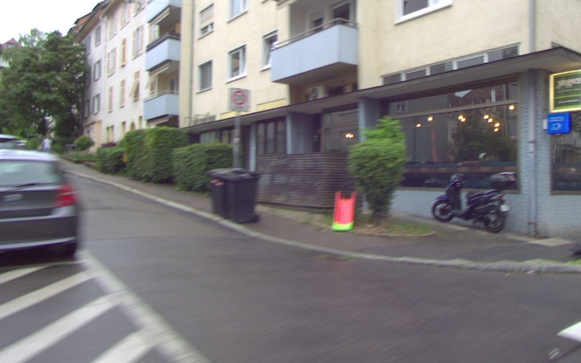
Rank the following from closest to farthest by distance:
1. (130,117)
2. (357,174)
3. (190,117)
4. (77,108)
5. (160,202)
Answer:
(357,174), (160,202), (190,117), (130,117), (77,108)

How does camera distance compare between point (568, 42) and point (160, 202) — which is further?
point (160, 202)

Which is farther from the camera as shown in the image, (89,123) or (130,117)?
(89,123)

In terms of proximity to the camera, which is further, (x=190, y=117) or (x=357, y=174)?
(x=190, y=117)

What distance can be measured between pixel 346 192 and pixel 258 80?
29.6 ft

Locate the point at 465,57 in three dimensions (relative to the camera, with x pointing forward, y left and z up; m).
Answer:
(11.17, -4.22, 2.88)

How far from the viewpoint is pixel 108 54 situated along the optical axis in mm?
39732

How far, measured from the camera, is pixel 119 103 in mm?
36659

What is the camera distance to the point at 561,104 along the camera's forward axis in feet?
30.8

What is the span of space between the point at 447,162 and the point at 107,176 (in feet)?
53.4

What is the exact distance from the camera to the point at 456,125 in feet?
49.9

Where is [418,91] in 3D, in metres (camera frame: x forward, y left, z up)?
(12.28, -3.38, 2.29)

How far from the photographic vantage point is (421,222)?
421 inches

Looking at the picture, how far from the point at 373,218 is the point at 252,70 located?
1142cm

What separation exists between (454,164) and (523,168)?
6.00ft

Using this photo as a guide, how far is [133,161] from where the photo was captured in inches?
819

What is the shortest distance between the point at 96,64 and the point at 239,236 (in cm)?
4052

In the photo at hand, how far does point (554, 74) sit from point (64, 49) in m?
44.9

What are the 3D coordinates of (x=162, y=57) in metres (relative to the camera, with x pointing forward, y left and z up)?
(25.05, 6.77, 6.35)

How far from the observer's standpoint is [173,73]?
27322 millimetres

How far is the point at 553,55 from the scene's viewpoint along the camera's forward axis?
8839mm

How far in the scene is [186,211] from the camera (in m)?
12.1

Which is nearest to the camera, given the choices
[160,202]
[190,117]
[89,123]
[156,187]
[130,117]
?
[160,202]
